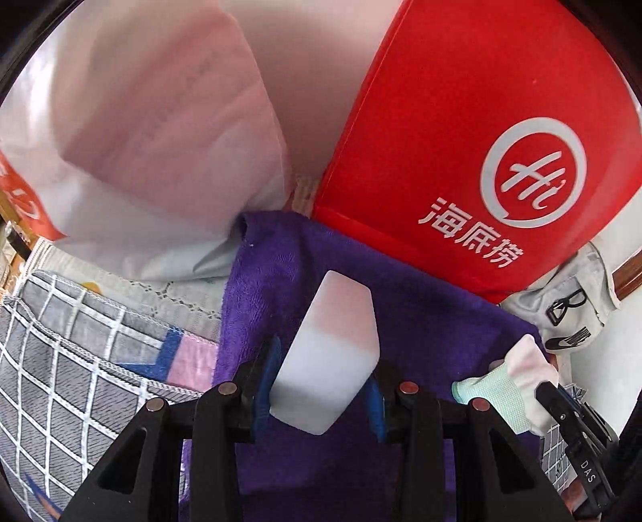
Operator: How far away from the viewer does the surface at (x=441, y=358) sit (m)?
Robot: The surface at (x=441, y=358) lies at roughly 0.195m from the camera.
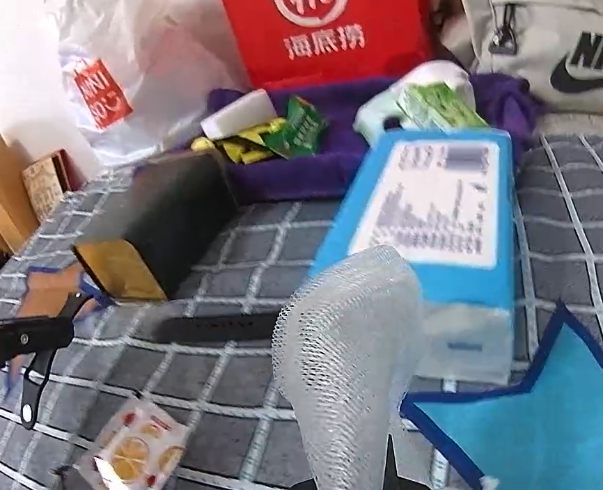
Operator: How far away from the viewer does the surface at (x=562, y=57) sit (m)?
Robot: The surface at (x=562, y=57) lies at roughly 0.365m from the camera.
